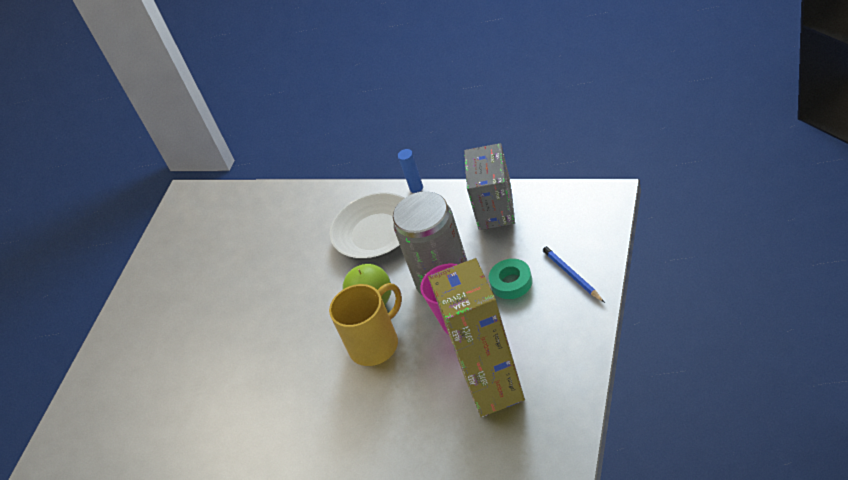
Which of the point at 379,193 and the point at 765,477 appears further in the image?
the point at 765,477

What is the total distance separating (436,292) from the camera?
1.258 m

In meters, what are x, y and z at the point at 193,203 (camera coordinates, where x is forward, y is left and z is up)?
(1.832, 0.413, 0.065)

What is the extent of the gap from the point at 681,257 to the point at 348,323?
1144 mm

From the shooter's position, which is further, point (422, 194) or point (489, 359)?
point (422, 194)

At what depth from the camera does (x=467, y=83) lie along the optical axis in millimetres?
3031

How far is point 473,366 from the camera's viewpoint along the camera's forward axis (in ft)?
4.272

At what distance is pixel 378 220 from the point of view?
168.3 cm

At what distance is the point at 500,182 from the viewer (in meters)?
1.544

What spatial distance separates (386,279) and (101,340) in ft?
1.618

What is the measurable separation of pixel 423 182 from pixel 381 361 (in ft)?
1.216

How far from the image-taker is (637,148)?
8.781ft

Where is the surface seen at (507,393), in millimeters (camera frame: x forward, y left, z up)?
(1361, -111, -204)

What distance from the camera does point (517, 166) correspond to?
2.738 m

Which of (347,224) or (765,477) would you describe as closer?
(347,224)

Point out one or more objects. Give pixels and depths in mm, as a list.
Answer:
- box [489,186]: 1549 mm

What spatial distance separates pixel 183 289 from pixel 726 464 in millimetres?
1109

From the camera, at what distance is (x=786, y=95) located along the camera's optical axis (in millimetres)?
2678
